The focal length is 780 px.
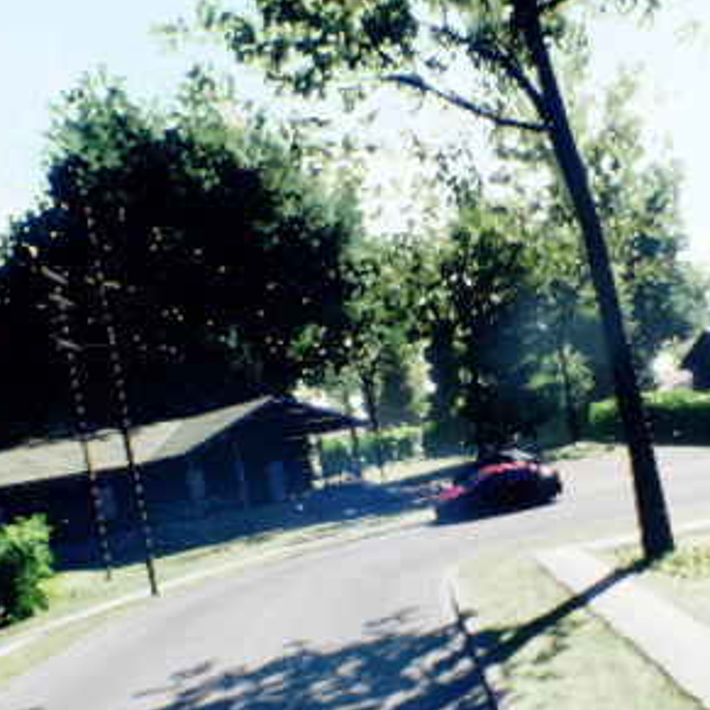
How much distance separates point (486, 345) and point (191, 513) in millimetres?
33837

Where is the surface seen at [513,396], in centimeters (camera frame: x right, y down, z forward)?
(1403, 383, 6679)

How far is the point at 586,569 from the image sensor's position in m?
15.5

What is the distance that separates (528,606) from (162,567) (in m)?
21.0

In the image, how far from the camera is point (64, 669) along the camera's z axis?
55.4 ft

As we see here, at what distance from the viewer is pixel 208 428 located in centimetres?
4248

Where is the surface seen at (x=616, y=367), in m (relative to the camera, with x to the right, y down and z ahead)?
(5.73, 0.30, 16.41)

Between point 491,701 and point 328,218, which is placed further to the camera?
point 328,218

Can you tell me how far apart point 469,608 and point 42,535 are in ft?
56.7

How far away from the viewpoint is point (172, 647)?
16.9 metres

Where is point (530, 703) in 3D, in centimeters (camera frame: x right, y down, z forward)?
(213, 426, 893)

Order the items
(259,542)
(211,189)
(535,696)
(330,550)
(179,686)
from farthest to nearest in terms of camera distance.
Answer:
(211,189)
(259,542)
(330,550)
(179,686)
(535,696)

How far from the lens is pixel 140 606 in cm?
2274

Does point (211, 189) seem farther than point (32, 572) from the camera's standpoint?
Yes

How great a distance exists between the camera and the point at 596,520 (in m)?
22.0

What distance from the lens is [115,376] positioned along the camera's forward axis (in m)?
25.0

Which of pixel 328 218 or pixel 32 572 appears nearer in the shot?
pixel 32 572

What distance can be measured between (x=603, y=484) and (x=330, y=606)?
16593mm

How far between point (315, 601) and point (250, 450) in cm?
2888

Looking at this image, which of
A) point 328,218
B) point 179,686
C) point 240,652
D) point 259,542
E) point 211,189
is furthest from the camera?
point 328,218

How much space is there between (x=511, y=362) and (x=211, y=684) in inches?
2181

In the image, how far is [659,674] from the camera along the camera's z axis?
8.89 meters

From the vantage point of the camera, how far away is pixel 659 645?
9.94 meters
